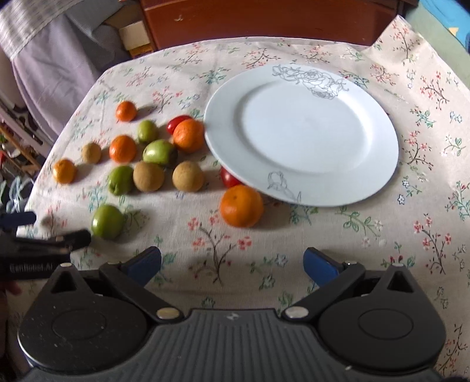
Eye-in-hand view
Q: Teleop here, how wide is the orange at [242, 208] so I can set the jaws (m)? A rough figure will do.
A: 0.03 m.
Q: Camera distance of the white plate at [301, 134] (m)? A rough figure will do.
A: 0.20 m.
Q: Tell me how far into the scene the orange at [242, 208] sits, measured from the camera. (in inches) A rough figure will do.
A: 6 in.
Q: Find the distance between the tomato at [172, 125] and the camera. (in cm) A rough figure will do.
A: 22 cm.
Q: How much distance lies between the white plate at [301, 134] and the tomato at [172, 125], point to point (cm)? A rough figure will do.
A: 13 cm.
